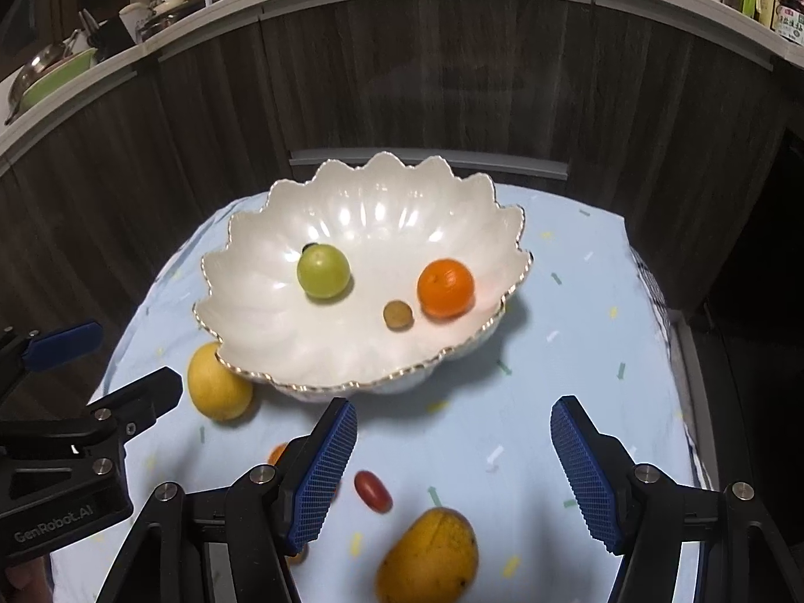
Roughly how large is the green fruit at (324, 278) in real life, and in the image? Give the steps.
Actual span ≈ 5.2 cm
Endpoints: (324, 243), (324, 303)
Span in the image = 303 - 243 = 60 px
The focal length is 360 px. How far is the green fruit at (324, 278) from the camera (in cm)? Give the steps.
Distance = focal length * actual span / span in the image = 360 * 5.2 / 60 = 31.2 cm
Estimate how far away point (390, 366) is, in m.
0.264
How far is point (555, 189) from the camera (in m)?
0.649
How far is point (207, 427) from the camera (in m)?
0.230
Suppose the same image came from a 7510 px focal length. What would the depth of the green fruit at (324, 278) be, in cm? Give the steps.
Distance = focal length * actual span / span in the image = 7510 * 5.2 / 60 = 650.9 cm
